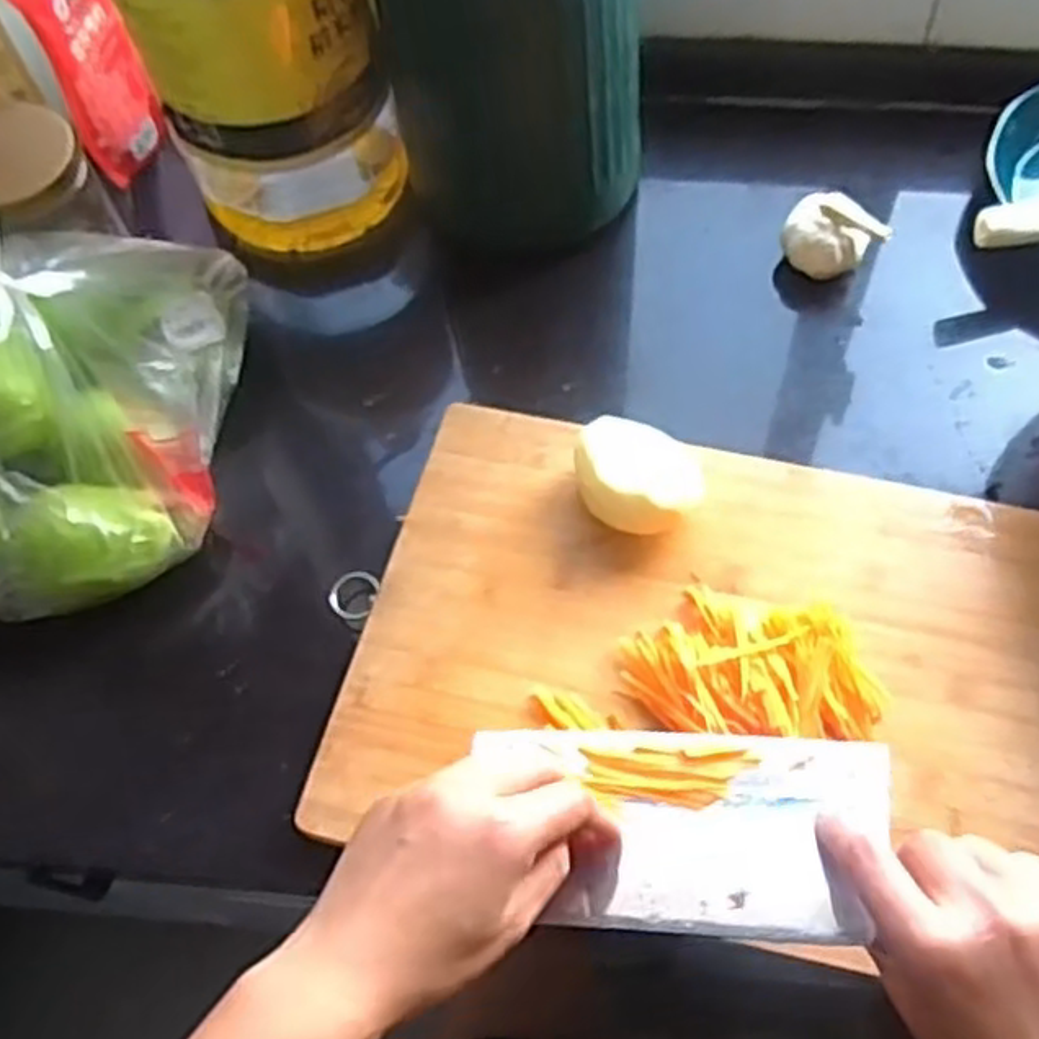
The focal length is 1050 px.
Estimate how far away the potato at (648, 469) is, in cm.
58.7
